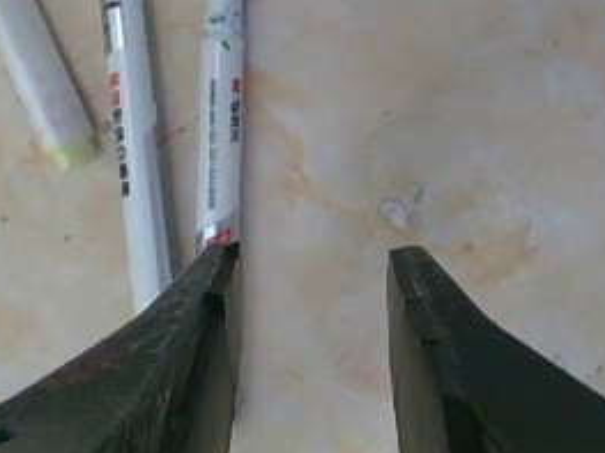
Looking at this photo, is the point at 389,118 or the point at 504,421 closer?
the point at 504,421

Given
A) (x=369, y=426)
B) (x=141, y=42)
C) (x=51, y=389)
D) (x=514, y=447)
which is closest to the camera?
(x=514, y=447)

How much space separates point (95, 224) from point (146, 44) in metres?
0.048

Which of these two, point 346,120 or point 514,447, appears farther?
point 346,120

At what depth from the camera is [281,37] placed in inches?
8.42

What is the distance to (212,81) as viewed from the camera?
210 millimetres

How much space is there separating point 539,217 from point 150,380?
0.491 feet

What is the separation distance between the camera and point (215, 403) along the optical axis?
113 millimetres

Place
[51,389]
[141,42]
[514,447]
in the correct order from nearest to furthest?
1. [514,447]
2. [51,389]
3. [141,42]

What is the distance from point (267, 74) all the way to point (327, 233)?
0.137 feet

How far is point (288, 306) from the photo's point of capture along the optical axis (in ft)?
0.757

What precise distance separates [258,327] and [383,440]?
0.143 feet

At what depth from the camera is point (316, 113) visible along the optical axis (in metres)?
0.218

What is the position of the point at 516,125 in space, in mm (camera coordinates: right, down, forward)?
(52, -24, 215)

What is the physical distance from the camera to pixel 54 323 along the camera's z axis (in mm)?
237

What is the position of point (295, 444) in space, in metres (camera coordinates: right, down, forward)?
(-0.002, 0.056, 0.240)

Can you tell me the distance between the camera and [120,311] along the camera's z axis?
9.23 inches

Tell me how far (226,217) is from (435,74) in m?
0.061

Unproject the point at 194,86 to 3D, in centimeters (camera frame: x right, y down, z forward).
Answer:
(-2.6, -3.4, 21.9)

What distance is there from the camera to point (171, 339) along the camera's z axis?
0.332ft

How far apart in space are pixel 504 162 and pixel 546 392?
0.137 m

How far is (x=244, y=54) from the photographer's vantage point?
216 mm

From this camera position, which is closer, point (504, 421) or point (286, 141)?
point (504, 421)
